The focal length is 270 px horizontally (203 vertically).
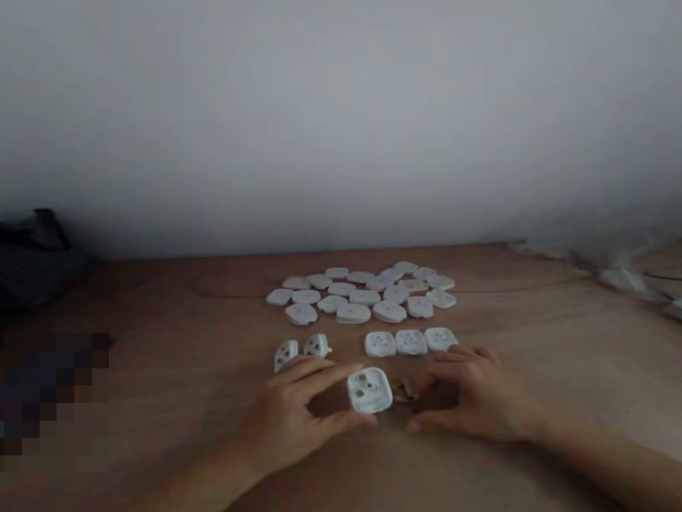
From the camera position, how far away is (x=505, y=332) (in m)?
0.36

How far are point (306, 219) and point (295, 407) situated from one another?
433 mm

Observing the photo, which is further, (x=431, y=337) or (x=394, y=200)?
(x=394, y=200)

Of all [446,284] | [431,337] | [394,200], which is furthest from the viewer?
[394,200]

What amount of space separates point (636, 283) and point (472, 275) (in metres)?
0.25

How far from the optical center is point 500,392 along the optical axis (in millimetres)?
228

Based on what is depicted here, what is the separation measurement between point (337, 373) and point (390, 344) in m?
0.12

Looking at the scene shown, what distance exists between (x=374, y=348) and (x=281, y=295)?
0.671 feet

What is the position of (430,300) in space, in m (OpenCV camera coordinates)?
(0.146, 0.095, 0.436)

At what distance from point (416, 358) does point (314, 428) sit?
15.6 cm

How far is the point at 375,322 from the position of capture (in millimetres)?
399

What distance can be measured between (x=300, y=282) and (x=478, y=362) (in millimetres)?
343

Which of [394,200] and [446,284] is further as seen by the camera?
[394,200]

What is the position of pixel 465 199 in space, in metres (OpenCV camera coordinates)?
(0.259, -0.155, 0.548)

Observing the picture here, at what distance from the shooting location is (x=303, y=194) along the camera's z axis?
55.5 cm

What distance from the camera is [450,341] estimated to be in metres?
0.36

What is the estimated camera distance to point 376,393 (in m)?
0.26

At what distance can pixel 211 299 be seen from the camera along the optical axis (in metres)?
0.50

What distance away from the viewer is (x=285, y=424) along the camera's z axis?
9.15 inches

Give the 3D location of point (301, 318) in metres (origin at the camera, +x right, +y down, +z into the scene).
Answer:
(-0.057, 0.121, 0.416)

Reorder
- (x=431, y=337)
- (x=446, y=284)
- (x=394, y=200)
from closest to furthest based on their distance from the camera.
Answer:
(x=431, y=337), (x=446, y=284), (x=394, y=200)

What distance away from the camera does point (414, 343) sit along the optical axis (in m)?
0.36
